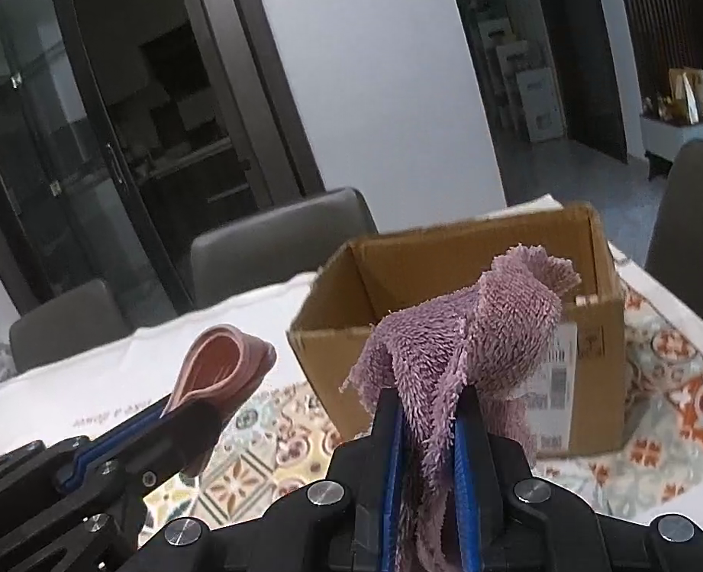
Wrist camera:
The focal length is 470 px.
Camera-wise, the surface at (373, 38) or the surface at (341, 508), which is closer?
Comparing the surface at (373, 38) with the surface at (341, 508), the nearer to the camera is the surface at (341, 508).
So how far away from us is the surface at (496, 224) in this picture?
The surface at (496, 224) is at a depth of 38 cm.
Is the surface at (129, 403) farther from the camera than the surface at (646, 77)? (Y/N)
N
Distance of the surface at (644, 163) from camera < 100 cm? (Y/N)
N
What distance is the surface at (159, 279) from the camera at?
From the viewpoint of this photo, the surface at (159, 279) is 180 cm away.
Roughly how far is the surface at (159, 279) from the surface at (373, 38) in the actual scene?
As the crow flies, the surface at (159, 279) to the surface at (373, 38) is 122 cm.
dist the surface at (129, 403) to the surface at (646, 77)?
The surface at (129, 403) and the surface at (646, 77) sit about 265 cm from each other.
